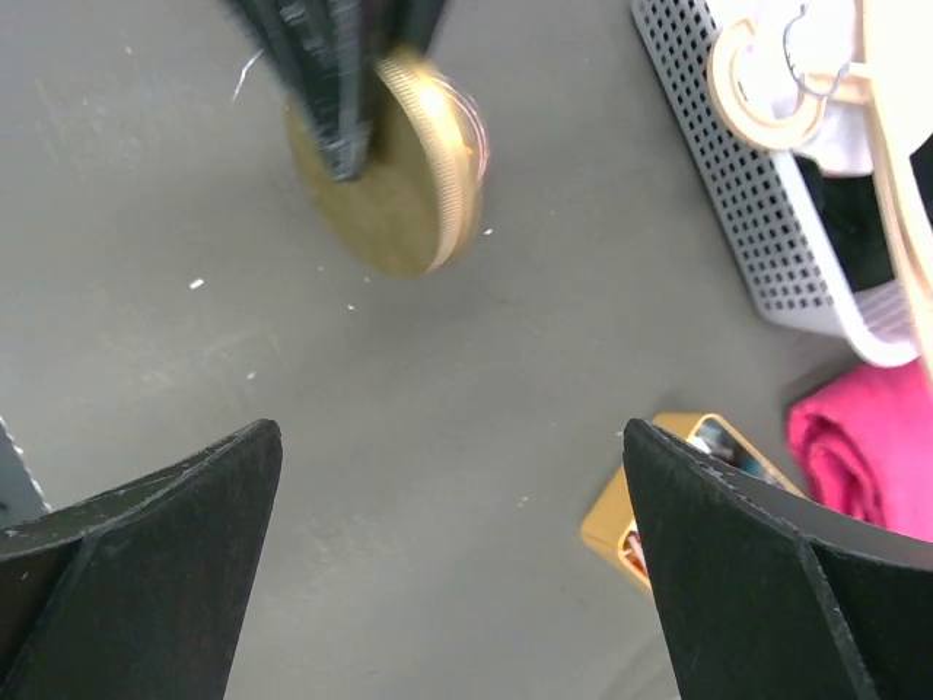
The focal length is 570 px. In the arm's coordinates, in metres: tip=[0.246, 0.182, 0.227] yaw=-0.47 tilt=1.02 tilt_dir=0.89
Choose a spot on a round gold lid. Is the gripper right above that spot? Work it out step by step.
Round gold lid: at (406, 218)
Going straight down, the gripper lands at: (345, 426)
Gap right in the image ≈ -0.005 m (measured parallel to the ground, though from here the point appears right of the landing spot)
Gap up in the image ≈ 0.069 m
Image right, in the arm's axes = (cos(yaw), sin(yaw)) = (cos(-0.47), sin(-0.47)) = (0.892, -0.453)
Image up, in the arm's axes = (-sin(yaw), cos(yaw)) = (0.453, 0.892)
Move = gap right × image right + gap up × image up = -0.005 × (0.892, -0.453) + 0.069 × (0.453, 0.892) = (0.027, 0.064) m
New position = tip + move = (0.246, 0.182) + (0.027, 0.064) = (0.273, 0.246) m
Length of the move = √(0.027² + 0.064²) = 0.069 m
Lined up (within 0.02 m)? 0.069 ≥ 0.02, so no
